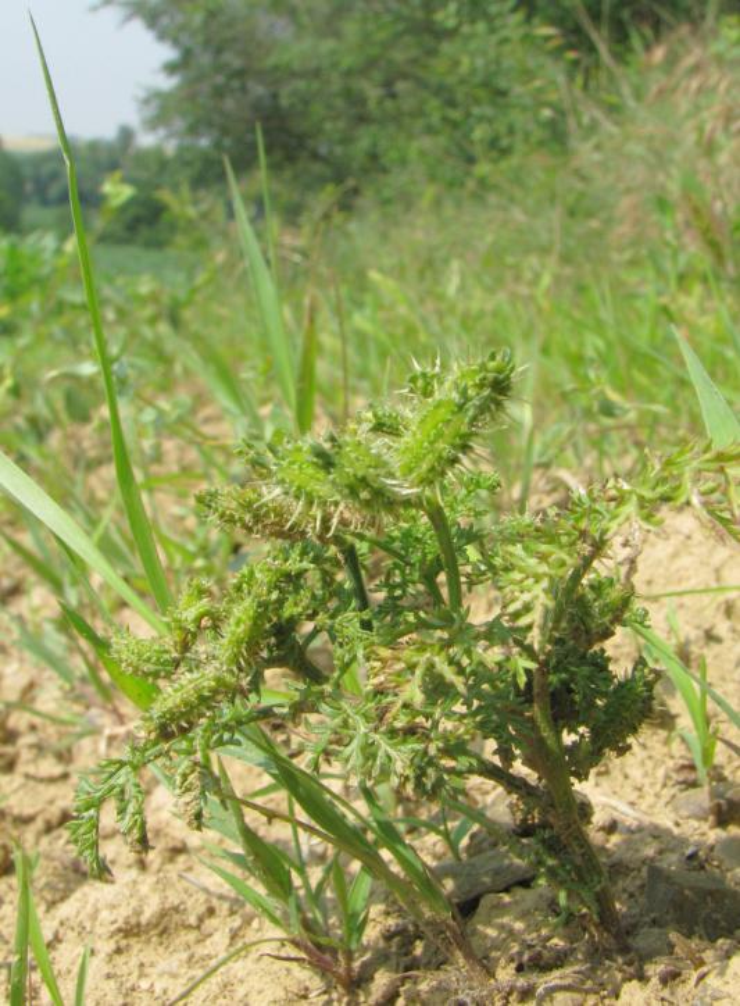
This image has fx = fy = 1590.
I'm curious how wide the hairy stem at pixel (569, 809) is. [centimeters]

0.8cm

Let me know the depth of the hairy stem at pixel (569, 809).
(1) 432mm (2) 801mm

1

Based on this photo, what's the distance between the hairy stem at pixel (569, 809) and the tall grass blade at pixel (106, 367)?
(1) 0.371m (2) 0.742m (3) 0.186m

3

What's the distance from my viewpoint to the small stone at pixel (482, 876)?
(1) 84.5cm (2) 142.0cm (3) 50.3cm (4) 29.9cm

3

